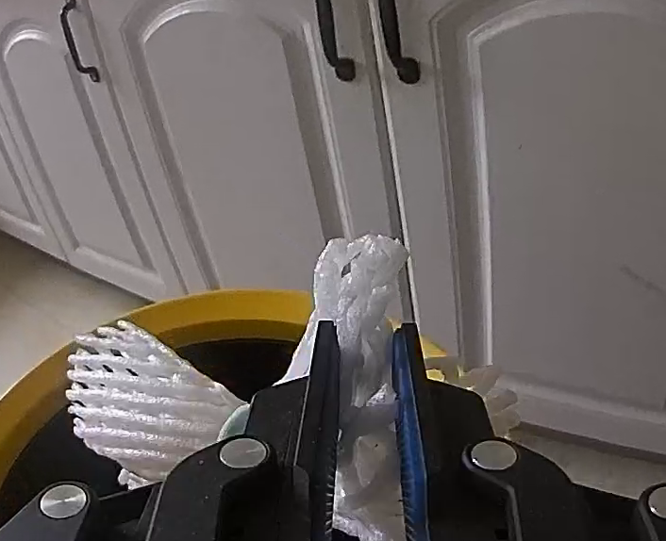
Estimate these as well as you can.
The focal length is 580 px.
- Compute the depth of the point at (612, 517) in camera coordinates.
A: 27.2 cm
B: 53.3 cm
C: 13.9 cm
D: 7.1 cm
- D: 7.1 cm
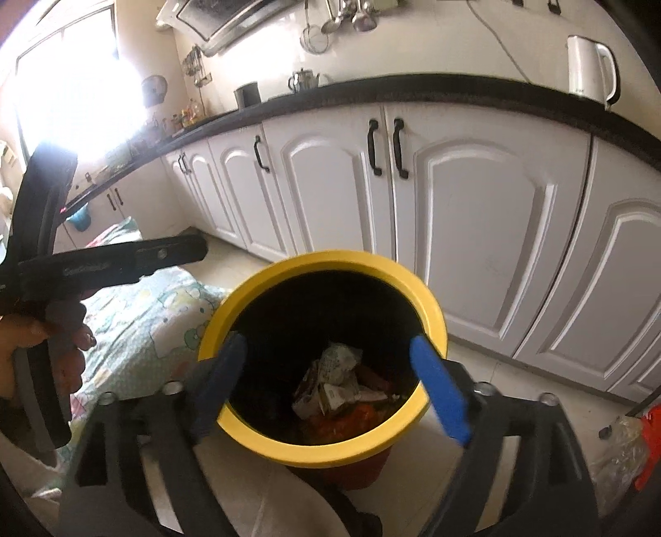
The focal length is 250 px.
- Compute the depth of the point at (205, 85) in camera coordinates.
A: 143.9 cm
B: 77.8 cm
C: 266.2 cm
- A: 143.9 cm
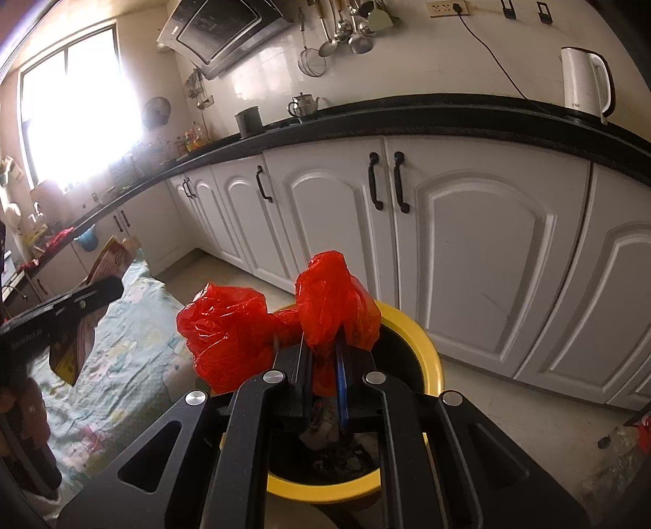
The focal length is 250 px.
- Compute the depth of the point at (405, 210) in camera coordinates.
A: 73.0 cm
B: 31.2 cm
C: 47.8 cm
D: 20.4 cm
- C: 47.8 cm
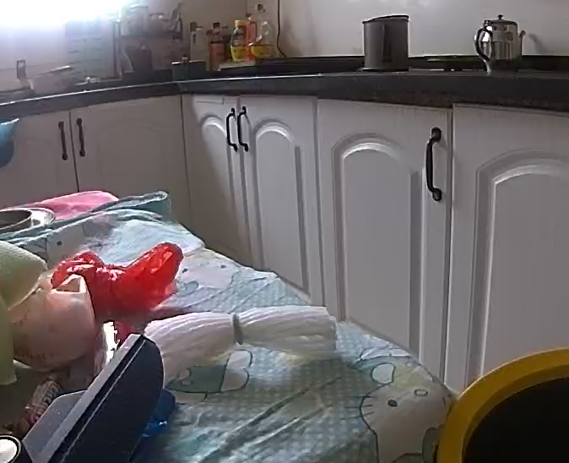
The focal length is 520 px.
- Compute the depth of the point at (65, 156) in camera coordinates.
A: 163.4 cm
B: 251.0 cm
- A: 163.4 cm
